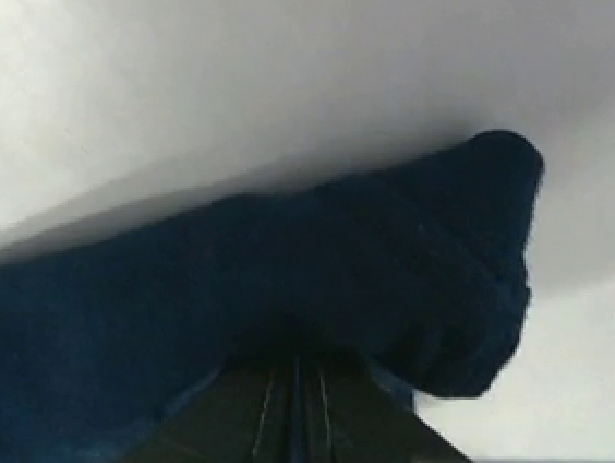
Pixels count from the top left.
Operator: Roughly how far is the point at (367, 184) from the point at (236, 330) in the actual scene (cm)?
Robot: 2.8 cm.
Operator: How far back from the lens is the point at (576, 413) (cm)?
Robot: 18.9 cm.
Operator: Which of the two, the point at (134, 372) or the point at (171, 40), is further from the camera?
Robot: The point at (134, 372).
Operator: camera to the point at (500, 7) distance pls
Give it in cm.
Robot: 10.5 cm.
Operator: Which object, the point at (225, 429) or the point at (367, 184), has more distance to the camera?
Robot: The point at (367, 184).
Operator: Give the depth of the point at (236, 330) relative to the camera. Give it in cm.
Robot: 12.1 cm.
